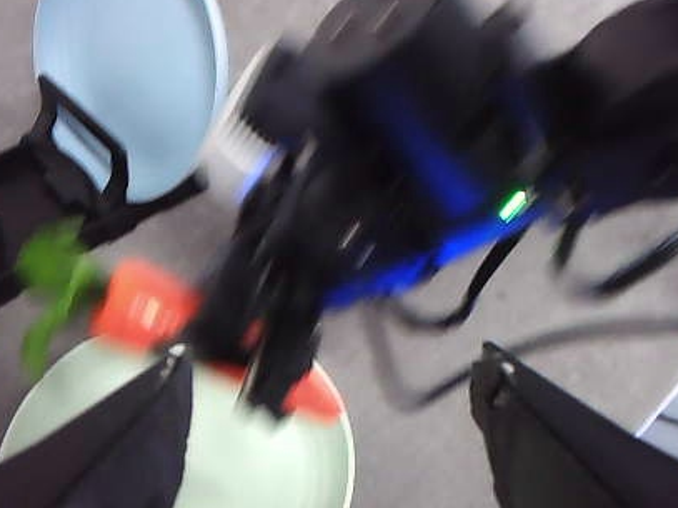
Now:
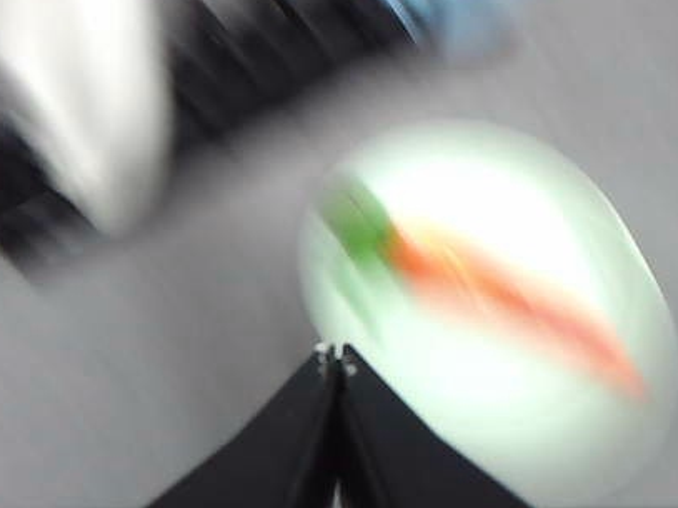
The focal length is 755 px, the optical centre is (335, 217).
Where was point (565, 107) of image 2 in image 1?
hidden
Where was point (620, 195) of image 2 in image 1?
hidden
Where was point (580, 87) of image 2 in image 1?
hidden
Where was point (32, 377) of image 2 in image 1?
out of view
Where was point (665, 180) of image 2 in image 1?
hidden
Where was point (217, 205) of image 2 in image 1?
out of view
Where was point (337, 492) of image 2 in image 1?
on the gripper
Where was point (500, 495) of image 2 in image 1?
on the gripper
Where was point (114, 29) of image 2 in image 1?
out of view
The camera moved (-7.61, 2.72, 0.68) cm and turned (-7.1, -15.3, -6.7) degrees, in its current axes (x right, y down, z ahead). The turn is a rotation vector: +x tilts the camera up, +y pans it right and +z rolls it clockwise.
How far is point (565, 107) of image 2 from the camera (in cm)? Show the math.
Same point in image 1: hidden, so can't triangulate
Depth: about 55.9 cm
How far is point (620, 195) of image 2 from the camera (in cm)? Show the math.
Same point in image 1: hidden, so can't triangulate
Depth: about 51.7 cm
